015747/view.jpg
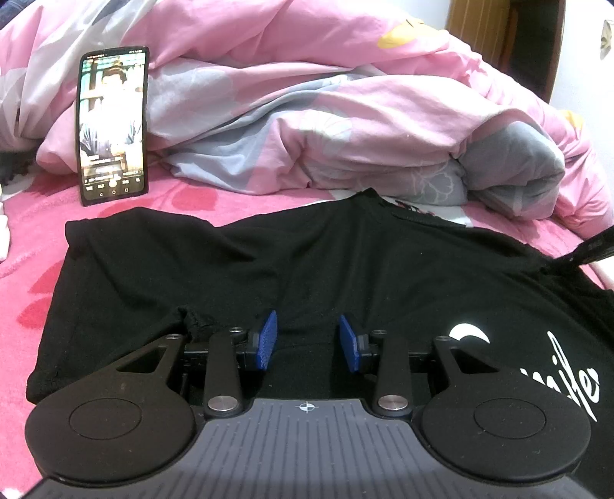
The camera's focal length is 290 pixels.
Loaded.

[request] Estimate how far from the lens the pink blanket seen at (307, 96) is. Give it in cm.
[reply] ~24.8 centimeters
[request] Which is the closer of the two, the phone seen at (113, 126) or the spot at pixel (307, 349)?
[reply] the spot at pixel (307, 349)
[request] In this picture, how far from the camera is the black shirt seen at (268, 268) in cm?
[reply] ~17.4 centimeters
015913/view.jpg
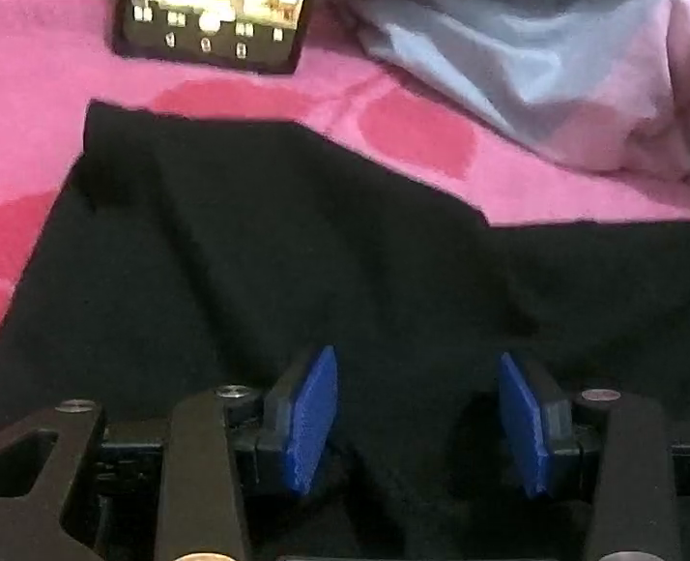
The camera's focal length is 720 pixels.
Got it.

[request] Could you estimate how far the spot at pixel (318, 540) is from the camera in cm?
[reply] ~12.8 centimeters
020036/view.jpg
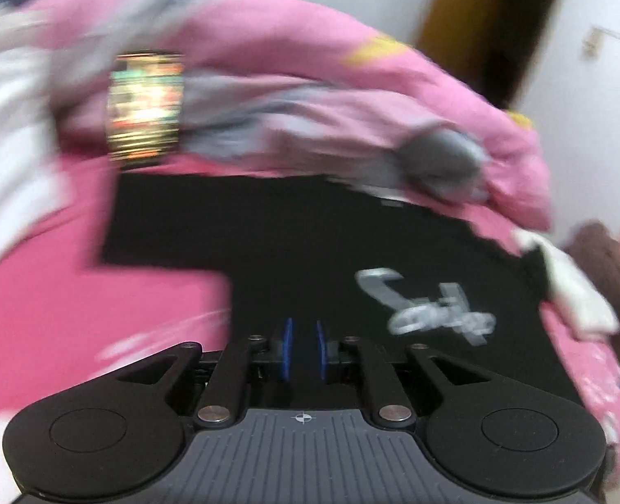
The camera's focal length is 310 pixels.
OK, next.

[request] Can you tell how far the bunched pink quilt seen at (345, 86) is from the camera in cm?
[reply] ~42.0 centimeters
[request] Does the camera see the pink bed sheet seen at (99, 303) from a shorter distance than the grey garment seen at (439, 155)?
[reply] yes
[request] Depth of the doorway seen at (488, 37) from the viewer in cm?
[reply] ~176.4 centimeters
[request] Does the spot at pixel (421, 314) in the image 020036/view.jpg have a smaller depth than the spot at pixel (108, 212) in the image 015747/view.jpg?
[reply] no
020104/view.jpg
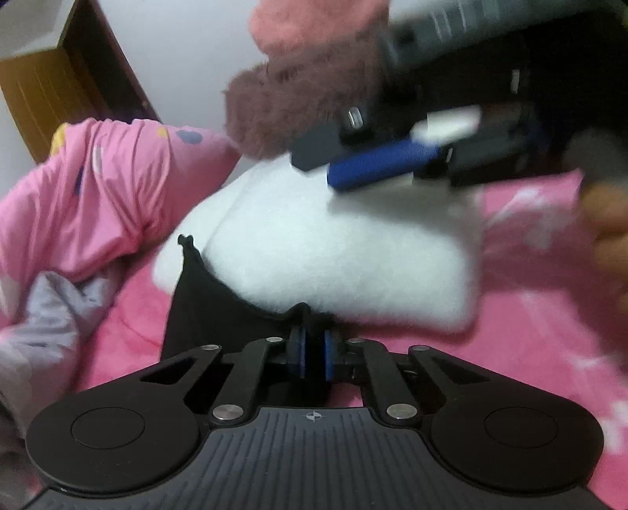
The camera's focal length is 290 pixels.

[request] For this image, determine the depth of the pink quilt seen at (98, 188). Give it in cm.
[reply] ~31.8 centimeters
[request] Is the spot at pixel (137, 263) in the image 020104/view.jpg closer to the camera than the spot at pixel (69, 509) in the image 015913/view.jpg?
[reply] no
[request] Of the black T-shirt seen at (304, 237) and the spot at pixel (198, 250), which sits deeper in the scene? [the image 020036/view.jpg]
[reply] the black T-shirt seen at (304, 237)
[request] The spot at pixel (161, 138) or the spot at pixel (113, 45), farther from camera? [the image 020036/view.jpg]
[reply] the spot at pixel (161, 138)
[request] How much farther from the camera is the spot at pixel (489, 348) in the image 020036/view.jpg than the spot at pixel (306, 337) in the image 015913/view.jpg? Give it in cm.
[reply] 12.1 centimeters
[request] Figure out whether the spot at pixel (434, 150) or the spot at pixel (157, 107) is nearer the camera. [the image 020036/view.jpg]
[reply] the spot at pixel (157, 107)
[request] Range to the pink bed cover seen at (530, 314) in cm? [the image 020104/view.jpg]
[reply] ~10.8 centimeters
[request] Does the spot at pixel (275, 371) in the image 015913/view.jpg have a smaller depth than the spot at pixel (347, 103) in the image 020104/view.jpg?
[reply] yes
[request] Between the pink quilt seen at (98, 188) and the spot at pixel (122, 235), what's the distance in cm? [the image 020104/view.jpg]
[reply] ~7.9 centimeters
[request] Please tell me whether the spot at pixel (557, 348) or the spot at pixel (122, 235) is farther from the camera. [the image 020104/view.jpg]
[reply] the spot at pixel (122, 235)
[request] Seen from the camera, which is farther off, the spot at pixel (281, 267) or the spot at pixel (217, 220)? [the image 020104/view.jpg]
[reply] the spot at pixel (217, 220)
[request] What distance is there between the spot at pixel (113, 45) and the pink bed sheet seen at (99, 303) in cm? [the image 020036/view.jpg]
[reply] ~30.2 centimeters
